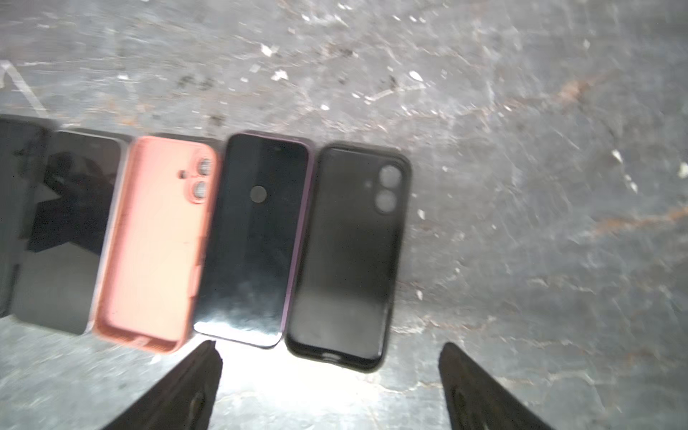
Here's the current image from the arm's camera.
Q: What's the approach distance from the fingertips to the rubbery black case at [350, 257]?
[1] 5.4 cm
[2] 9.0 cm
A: 2
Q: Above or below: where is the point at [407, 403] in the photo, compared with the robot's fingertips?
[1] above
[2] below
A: 2
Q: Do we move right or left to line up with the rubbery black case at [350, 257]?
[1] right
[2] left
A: 1
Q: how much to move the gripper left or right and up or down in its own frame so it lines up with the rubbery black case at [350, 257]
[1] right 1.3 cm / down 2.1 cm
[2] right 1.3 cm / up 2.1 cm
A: 1
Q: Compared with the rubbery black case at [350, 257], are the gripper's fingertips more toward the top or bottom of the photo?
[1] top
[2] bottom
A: 2
